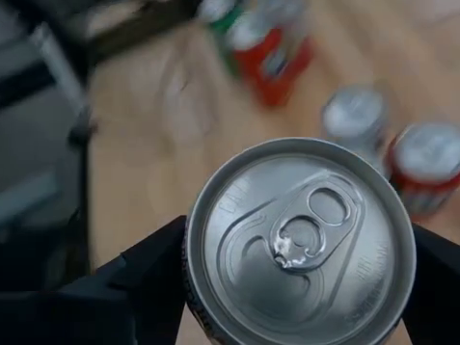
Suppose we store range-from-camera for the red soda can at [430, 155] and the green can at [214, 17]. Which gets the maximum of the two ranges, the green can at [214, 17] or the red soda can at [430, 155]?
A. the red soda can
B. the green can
B
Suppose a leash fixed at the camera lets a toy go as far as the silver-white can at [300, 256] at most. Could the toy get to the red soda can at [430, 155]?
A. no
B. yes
A
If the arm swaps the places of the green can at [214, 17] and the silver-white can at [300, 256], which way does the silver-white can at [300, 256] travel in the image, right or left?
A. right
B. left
B
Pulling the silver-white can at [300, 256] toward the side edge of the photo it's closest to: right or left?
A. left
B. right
B
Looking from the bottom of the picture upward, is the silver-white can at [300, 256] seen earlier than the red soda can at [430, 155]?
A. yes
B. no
A
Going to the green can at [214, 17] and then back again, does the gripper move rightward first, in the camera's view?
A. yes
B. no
B
